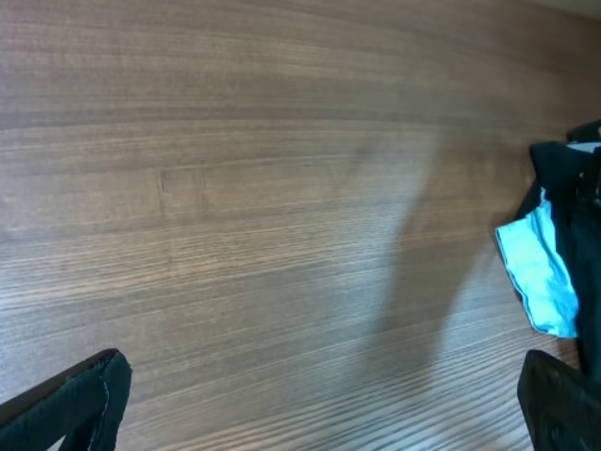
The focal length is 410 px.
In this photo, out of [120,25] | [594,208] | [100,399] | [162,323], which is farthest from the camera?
[594,208]

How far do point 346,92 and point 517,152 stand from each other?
0.280 meters

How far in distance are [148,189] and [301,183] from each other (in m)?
0.143

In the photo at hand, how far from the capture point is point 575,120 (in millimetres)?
637

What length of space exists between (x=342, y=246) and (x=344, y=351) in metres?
0.103

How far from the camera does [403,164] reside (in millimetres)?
470

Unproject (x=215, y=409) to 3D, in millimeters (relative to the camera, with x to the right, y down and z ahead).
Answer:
(-68, 148, 332)

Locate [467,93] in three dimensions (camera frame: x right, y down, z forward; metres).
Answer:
(0.231, -0.182, 0.546)

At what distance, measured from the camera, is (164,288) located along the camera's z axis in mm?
339

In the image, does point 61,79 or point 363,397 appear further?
point 363,397

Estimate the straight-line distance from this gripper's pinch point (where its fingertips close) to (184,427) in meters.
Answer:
0.274

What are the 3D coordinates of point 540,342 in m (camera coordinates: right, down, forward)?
(0.303, 0.148, 0.490)

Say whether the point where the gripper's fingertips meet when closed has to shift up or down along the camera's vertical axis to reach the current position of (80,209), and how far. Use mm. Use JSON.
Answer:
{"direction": "up", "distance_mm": 46}

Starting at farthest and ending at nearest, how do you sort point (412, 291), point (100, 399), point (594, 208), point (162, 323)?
point (594, 208)
point (412, 291)
point (162, 323)
point (100, 399)

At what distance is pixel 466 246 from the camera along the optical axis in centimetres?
47.9

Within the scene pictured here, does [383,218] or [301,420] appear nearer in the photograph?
[301,420]

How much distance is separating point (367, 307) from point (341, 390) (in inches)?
3.26

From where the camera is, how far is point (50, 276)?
1.021 ft

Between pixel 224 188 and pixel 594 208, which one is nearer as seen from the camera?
pixel 224 188

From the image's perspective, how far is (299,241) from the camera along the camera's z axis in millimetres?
396

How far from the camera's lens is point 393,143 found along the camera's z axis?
472mm

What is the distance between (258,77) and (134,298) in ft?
0.808

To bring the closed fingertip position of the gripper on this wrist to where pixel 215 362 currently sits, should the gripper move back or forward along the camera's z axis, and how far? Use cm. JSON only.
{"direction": "forward", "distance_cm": 24.5}

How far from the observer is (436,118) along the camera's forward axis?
50.9cm

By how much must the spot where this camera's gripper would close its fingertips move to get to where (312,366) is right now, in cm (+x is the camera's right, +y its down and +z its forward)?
(0.6, 9.5, 27.6)

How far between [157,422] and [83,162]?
8.39 inches

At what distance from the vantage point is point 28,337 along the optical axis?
0.297 m
